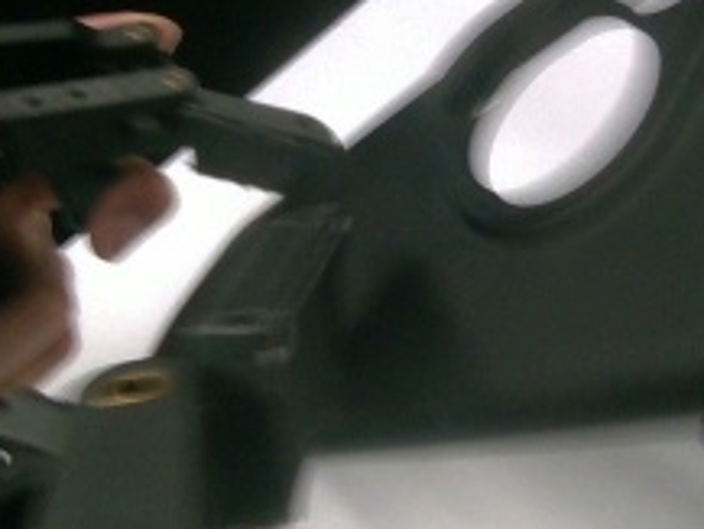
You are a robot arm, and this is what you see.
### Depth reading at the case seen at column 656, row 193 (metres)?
0.072 meters

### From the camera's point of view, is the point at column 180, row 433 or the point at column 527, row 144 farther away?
the point at column 527, row 144

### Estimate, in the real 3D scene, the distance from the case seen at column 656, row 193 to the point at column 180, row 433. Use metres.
0.054 meters

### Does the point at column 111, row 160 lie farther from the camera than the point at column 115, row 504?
yes

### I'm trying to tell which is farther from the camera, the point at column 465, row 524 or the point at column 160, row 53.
the point at column 465, row 524

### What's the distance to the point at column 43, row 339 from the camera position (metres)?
0.215 meters

